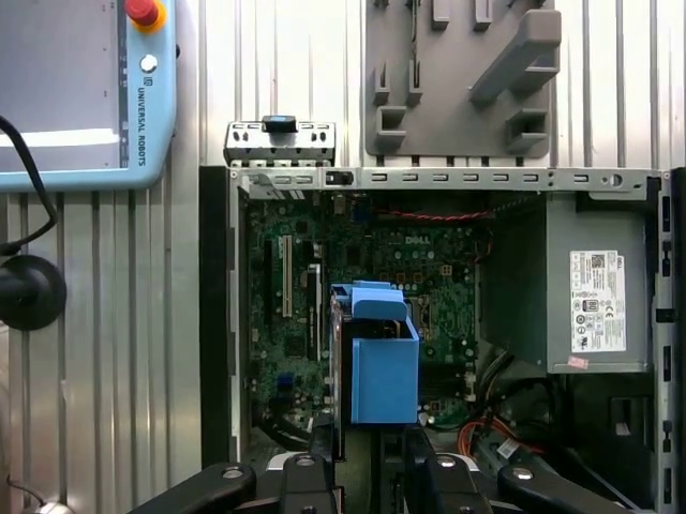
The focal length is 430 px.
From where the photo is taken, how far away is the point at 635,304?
32.1 centimetres

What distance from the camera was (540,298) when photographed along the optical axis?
332mm

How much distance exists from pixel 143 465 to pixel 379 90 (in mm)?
486

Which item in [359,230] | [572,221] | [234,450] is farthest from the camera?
[359,230]

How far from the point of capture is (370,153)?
475 millimetres

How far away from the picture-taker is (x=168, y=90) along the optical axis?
430mm

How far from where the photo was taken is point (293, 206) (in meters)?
0.456

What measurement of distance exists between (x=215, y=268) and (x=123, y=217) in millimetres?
236

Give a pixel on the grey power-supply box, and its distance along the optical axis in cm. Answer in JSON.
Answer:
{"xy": [584, 290], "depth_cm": 32.1}

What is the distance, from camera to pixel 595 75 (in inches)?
19.02

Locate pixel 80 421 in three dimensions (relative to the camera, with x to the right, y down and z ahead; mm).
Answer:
(-293, 177, 467)

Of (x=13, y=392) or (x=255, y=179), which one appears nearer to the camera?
(x=255, y=179)

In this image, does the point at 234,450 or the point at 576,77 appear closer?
the point at 234,450

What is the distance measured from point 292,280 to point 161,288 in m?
0.150

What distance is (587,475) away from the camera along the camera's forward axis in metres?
0.384

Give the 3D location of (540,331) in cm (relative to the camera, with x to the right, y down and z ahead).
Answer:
(15.4, 5.4, 33.0)

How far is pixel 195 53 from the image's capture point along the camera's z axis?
0.472 m

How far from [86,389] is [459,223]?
0.453 metres
